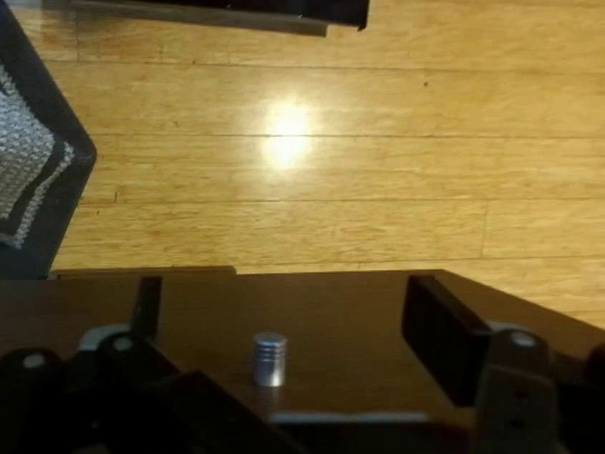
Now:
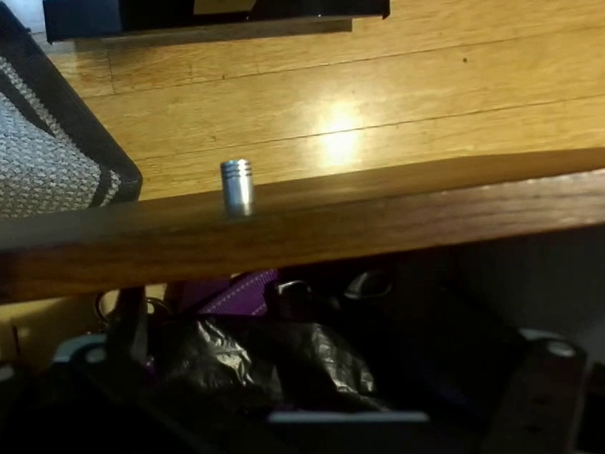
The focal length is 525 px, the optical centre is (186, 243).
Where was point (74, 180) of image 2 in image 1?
[25, 147]
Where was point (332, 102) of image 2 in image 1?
[297, 105]
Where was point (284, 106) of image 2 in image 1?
[250, 101]
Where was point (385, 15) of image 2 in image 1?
[361, 27]
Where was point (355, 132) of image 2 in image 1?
[315, 138]
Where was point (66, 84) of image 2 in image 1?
[27, 41]
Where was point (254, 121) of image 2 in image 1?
[219, 112]
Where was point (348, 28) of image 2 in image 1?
[322, 33]
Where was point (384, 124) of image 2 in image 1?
[344, 134]
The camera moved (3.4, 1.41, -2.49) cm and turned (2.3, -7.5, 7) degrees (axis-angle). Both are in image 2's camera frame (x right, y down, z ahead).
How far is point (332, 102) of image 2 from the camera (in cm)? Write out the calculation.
Match in image 1: (297, 105)
Lens distortion: small
Without the rotation = (297, 105) rotated by (-2.3, 7.5, -7) degrees = (352, 106)
Disparity in x = 352 - 332 = 20 px
Pixels from centre = 352 - 186 = 166 px
Depth = (focal length * move right - pixels from centre * move ahead) / disparity = (525 * 3.4 - 166 * (-2.49)) / 20 = (1785 - (-413.34)) / 20 = 2198.34 / 20 = 109.9 cm
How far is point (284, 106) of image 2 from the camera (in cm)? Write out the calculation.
Match in image 1: (250, 101)
Lens distortion: small
Without the rotation = (250, 101) rotated by (-2.3, 7.5, -7) degrees = (303, 109)
Disparity in x = 303 - 284 = 19 px
Pixels from centre = 303 - 186 = 117 px
Depth = (focal length * move right - pixels from centre * move ahead) / disparity = (525 * 3.4 - 117 * (-2.49)) / 19 = (1785 - (-291.33)) / 19 = 2076.33 / 19 = 109.3 cm
